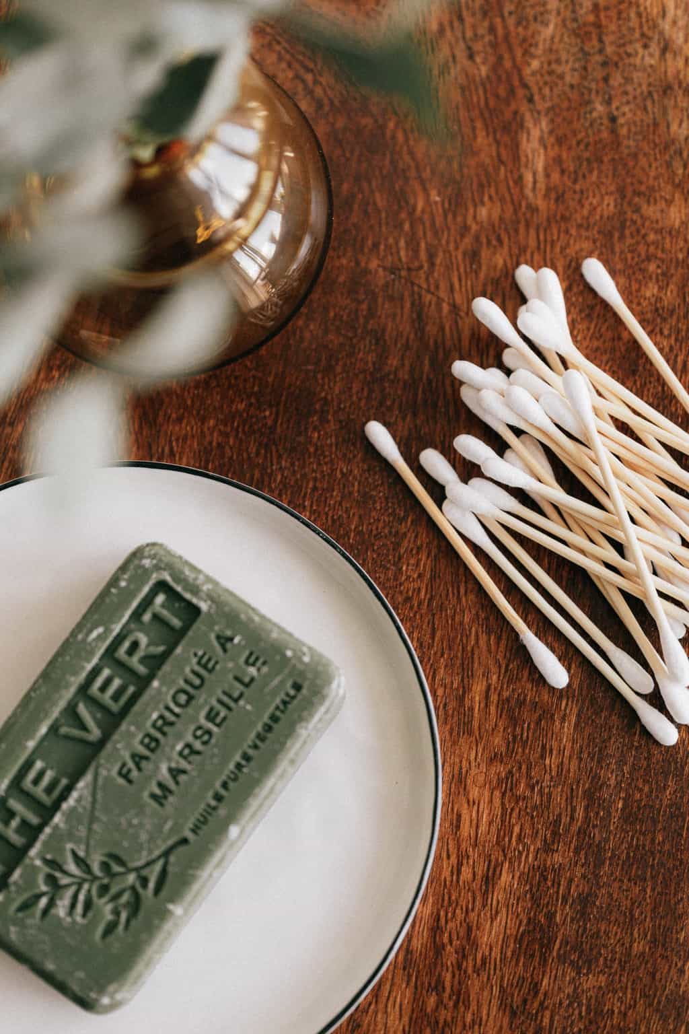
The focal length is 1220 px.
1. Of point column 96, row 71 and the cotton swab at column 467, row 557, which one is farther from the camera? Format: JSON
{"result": "cotton swab at column 467, row 557"}
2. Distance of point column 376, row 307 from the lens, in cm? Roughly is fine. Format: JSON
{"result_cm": 30}
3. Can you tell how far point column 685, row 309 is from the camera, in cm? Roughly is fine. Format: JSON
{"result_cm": 31}
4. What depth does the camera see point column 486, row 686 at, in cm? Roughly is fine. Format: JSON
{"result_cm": 29}
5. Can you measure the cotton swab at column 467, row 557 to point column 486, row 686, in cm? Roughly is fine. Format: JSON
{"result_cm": 3}
